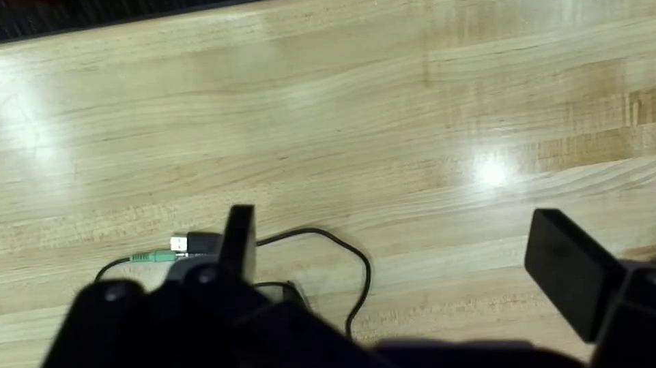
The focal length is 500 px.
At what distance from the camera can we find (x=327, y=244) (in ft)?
1.32

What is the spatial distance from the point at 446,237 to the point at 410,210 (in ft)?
0.13

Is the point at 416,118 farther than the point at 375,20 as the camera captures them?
Yes

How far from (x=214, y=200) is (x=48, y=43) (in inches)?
6.29

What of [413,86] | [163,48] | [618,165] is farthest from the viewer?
[618,165]

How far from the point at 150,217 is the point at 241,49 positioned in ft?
0.49

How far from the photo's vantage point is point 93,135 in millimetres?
359

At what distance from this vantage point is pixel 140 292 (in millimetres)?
106

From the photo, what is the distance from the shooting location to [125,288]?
0.10 metres

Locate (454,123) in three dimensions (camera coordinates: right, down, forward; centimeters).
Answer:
(9.4, -4.6, 37.7)

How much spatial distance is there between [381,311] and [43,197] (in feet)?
0.94

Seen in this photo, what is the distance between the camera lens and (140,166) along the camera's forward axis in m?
0.37

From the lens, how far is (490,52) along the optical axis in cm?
36.1

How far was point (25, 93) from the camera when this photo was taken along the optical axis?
13.57 inches

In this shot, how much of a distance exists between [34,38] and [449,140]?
12.12 inches

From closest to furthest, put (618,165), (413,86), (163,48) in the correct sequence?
1. (163,48)
2. (413,86)
3. (618,165)

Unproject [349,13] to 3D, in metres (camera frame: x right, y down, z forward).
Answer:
(0.015, -0.118, 0.343)

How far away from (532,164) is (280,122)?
19.6 cm

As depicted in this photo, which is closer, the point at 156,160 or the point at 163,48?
the point at 163,48

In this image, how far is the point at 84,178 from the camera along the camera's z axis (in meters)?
0.37

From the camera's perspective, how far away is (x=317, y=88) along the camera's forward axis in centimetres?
36.0

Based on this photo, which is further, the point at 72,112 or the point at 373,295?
the point at 373,295

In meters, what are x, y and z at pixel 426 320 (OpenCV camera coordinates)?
(0.083, 0.117, 0.436)
